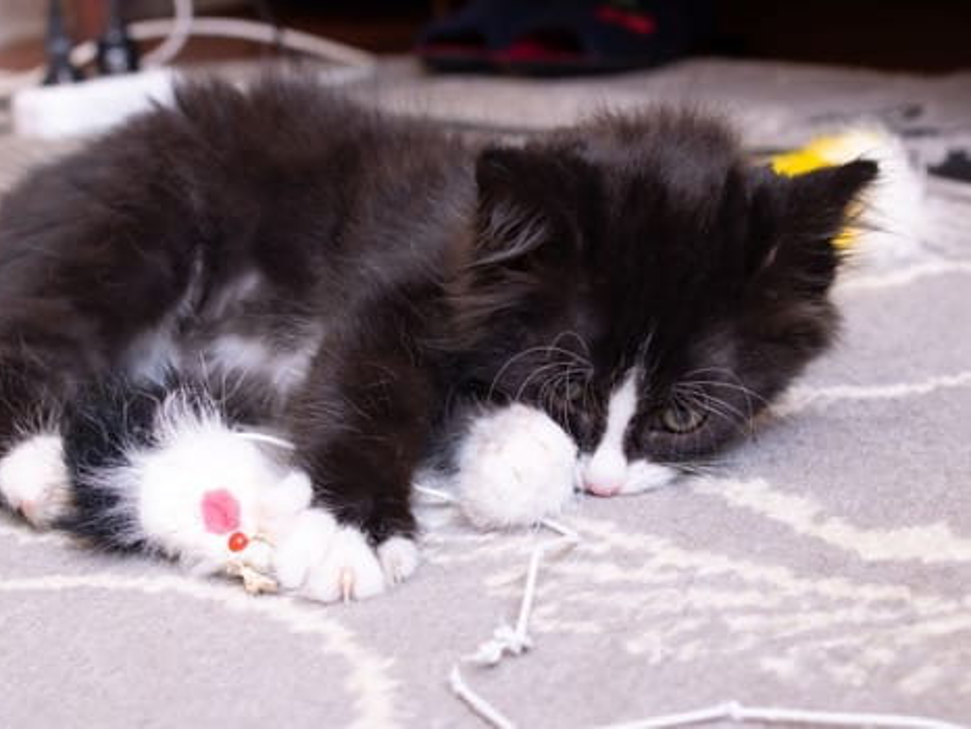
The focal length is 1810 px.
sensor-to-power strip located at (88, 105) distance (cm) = 83.0
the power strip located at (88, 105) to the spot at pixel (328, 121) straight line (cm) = 31.8
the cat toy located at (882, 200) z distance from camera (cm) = 59.4
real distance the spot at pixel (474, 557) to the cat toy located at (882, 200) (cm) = 23.5
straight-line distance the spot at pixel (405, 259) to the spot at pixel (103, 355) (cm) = 8.8
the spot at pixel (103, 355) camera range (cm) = 49.6
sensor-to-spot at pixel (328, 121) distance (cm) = 54.2
